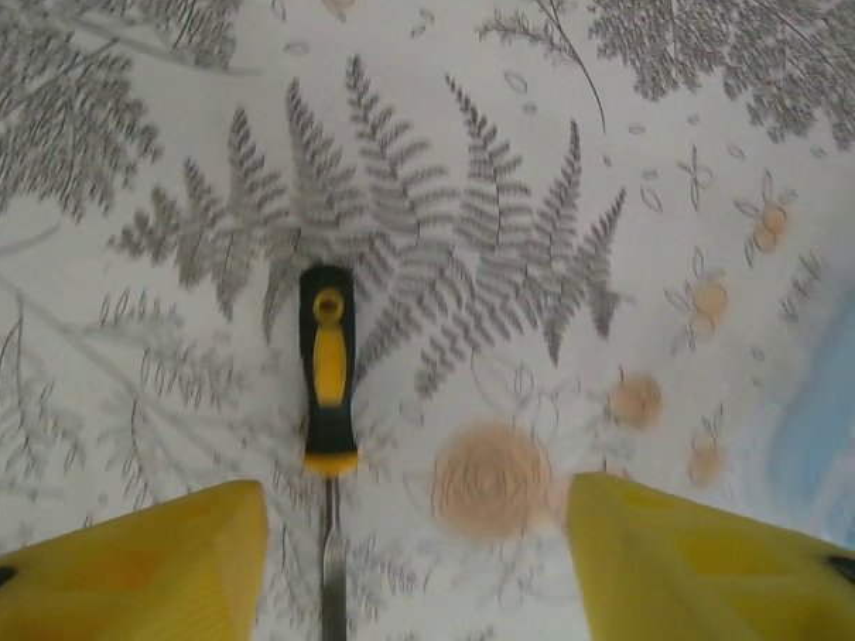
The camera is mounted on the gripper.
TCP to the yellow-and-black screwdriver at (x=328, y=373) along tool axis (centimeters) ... 6.0
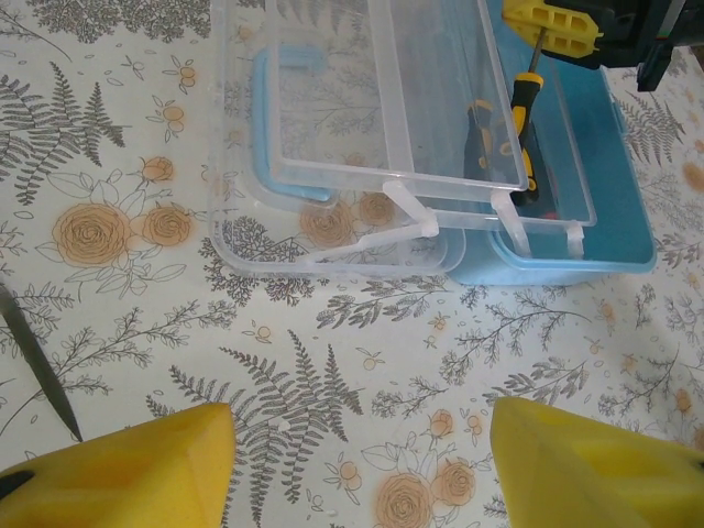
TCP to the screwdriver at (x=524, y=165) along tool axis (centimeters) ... 14.1
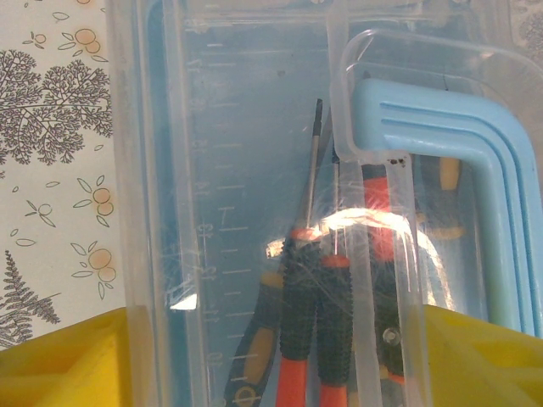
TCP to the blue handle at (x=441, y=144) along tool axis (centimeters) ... 2.5
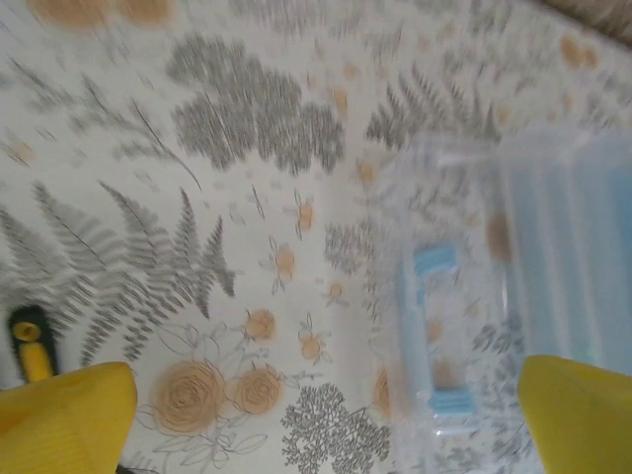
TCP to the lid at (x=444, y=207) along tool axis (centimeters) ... 23.4
